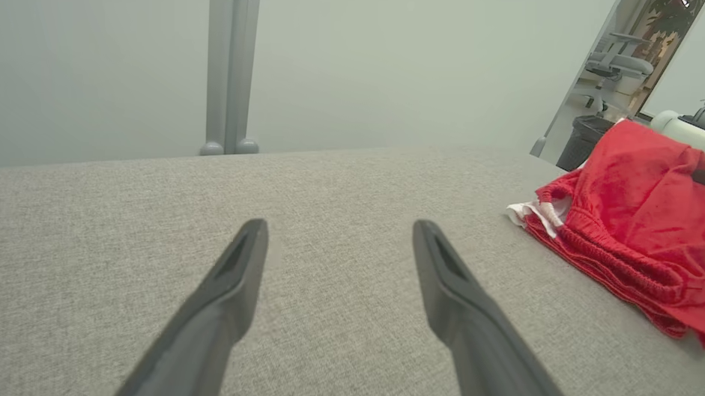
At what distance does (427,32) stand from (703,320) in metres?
0.642

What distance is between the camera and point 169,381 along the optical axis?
5.8cm

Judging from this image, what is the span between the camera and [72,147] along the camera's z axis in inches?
19.29

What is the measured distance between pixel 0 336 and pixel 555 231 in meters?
0.358

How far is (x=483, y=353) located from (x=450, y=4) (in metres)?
0.796

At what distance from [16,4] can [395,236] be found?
49.9 centimetres

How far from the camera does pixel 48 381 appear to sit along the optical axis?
12.2 centimetres

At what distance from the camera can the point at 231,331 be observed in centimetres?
7.5

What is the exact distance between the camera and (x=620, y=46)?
3368 mm

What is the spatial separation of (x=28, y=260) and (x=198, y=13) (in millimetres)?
444

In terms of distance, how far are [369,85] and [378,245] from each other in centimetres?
54.8

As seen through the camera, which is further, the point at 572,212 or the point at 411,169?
the point at 411,169

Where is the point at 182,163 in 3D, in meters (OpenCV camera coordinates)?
(-0.144, -0.030, 0.302)

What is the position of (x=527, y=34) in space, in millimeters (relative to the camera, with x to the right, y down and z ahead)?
(409, -385, 894)

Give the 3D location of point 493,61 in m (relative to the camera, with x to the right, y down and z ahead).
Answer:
(0.326, -0.317, 0.881)

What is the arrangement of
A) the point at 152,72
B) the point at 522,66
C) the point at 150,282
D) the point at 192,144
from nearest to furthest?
the point at 150,282 → the point at 152,72 → the point at 192,144 → the point at 522,66

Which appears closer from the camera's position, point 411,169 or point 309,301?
point 309,301

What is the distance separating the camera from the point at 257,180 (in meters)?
0.292

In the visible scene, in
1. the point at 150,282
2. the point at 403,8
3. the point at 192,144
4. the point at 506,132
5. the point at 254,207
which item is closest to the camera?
the point at 150,282

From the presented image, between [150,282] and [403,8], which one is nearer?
[150,282]

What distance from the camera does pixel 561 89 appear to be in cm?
109.4

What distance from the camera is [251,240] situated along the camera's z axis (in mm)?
92

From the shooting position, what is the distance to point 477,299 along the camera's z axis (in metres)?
0.077
